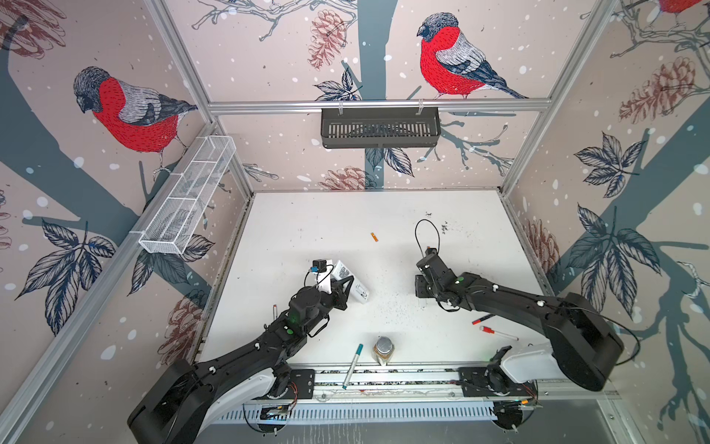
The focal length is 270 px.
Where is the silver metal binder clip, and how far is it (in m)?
(384, 347), 0.707 m
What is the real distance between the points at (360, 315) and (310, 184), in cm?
66.2
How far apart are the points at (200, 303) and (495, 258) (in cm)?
107.4
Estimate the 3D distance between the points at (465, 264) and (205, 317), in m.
0.946
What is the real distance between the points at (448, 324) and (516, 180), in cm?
73.7
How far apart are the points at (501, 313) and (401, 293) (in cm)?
40.8
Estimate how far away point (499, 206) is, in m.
1.196
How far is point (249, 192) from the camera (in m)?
1.284
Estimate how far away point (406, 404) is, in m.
0.722
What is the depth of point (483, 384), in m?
0.735
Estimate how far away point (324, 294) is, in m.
0.727
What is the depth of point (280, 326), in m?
0.644
